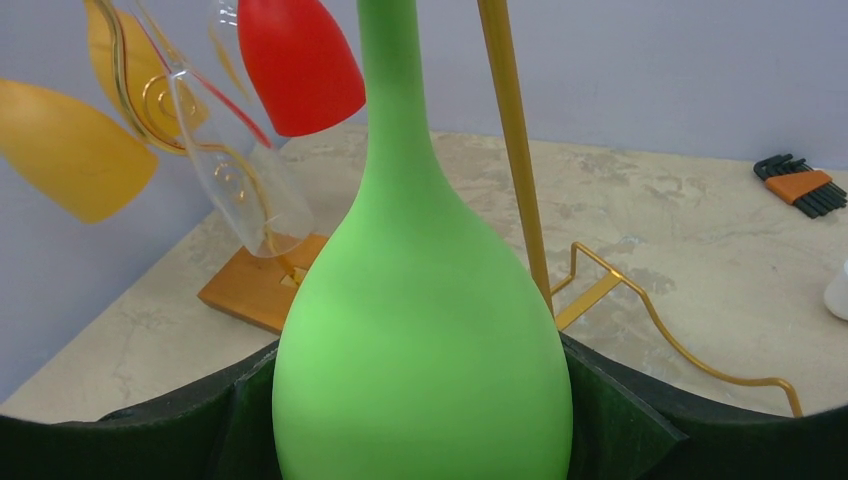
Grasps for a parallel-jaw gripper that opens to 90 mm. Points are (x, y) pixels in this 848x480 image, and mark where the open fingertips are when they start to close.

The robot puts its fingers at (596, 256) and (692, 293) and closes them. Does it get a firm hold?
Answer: No

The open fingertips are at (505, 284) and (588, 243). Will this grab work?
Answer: No

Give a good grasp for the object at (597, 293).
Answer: [[575, 292], [676, 331]]

